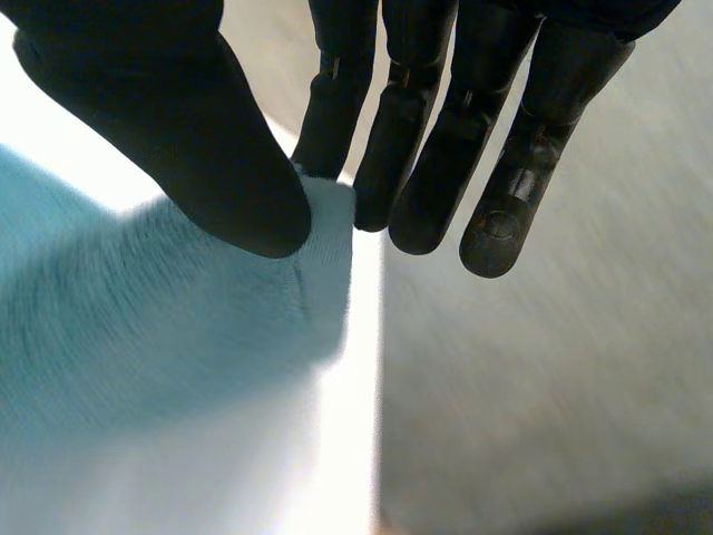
What's the camera depth reading for the spot at (658,475)?
A) 0.34 meters B) 0.72 meters
Answer: B) 0.72 meters
How far off is the spot at (634,303) from whoever took this picture?
A) 2.50 meters B) 1.25 meters C) 0.63 meters D) 4.98 meters
Answer: C) 0.63 meters
Which is the closer of the two, the spot at (591,231) or the spot at (550,368)?
A) the spot at (591,231) B) the spot at (550,368)
Answer: A) the spot at (591,231)
I need to know: is the spot at (699,372) nearer the camera than the spot at (436,422) is?
A) Yes B) No
Answer: A) Yes
What is the depth value of the spot at (530,320)?
A) 0.71 meters B) 1.80 meters C) 2.86 meters D) 1.13 meters
Answer: A) 0.71 meters
How far off is the spot at (436,422) from the spot at (658,475)?
A) 0.08 meters B) 0.17 meters C) 0.04 meters D) 0.37 meters
Answer: D) 0.37 meters
